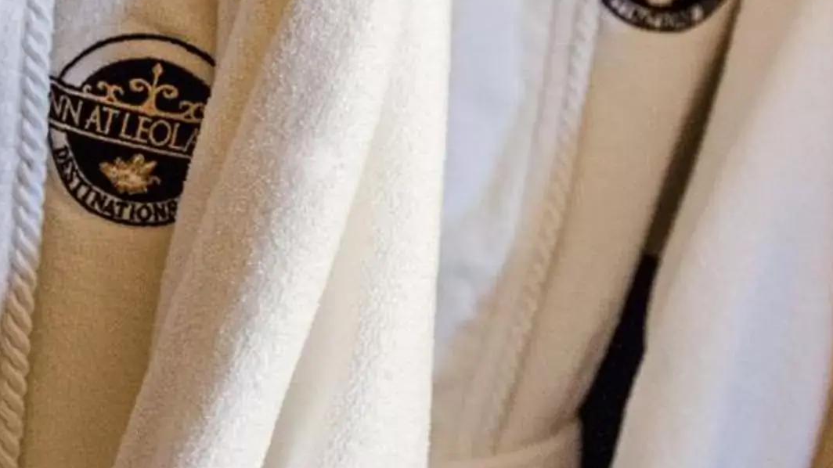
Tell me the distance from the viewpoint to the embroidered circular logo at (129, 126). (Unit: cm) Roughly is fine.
Depth: 75 cm.
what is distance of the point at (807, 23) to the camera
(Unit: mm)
It's about 807 mm away.
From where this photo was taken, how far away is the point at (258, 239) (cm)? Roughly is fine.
Looks like 66 cm.
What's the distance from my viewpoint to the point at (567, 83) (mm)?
It's roughly 865 mm from the lens.
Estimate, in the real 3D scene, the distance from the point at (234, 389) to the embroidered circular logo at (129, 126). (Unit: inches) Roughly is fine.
5 in or so.
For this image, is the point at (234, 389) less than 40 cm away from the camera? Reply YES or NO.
NO.
